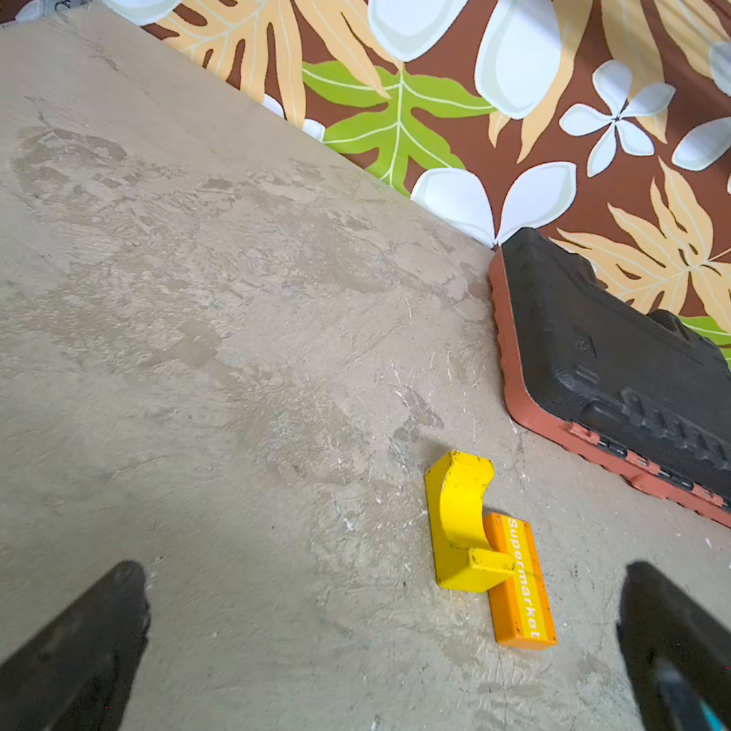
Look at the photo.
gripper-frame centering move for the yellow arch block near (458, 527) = Right by 2in, down by 5in
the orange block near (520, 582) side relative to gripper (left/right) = Right
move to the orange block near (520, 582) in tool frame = Right by 3in, down by 5in, forward by 4in
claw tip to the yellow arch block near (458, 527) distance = 7in
